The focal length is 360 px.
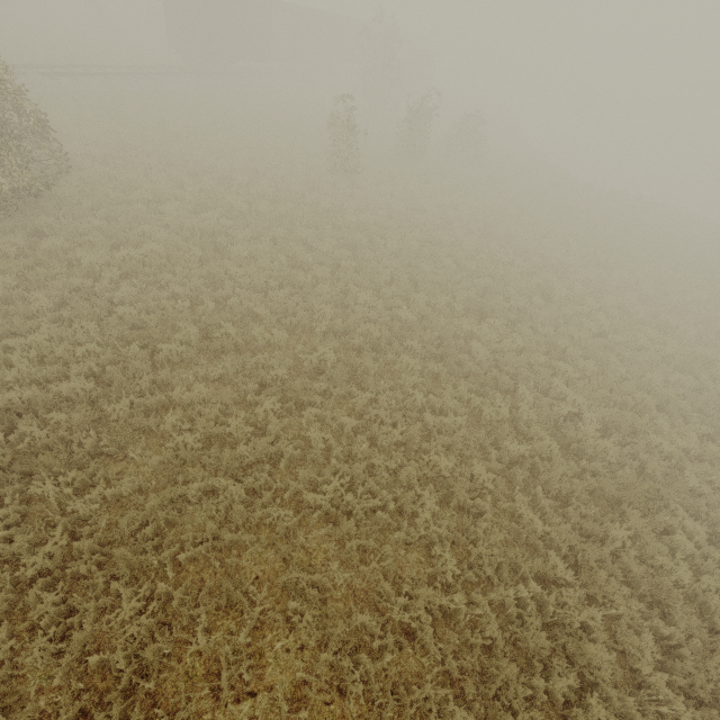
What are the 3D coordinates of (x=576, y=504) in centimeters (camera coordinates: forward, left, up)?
(748, -450, -301)

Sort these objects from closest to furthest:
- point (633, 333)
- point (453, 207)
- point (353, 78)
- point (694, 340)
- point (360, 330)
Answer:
point (360, 330) → point (633, 333) → point (694, 340) → point (453, 207) → point (353, 78)

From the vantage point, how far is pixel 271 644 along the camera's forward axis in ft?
17.0

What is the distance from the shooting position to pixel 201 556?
5770mm

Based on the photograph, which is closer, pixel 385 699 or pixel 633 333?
pixel 385 699

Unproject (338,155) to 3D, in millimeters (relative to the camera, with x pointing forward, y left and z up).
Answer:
(17828, 1086, 10112)

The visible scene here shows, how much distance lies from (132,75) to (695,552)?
3447 centimetres

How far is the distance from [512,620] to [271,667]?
386cm

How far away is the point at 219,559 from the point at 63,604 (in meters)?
2.04

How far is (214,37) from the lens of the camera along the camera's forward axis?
2591cm

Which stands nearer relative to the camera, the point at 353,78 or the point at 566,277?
the point at 566,277

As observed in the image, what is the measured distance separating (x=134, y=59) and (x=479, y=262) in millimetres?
32503

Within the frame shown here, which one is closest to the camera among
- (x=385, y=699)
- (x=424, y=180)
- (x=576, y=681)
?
(x=385, y=699)

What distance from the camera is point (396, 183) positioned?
19672mm

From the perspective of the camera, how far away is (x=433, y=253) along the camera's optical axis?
49.4 feet

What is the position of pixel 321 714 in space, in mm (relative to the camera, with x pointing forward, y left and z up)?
(4766, 514, -4699)

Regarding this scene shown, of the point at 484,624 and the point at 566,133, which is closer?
the point at 484,624

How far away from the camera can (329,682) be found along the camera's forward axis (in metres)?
5.01

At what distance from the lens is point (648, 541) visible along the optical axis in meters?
7.21

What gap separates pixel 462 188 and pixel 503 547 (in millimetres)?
20662
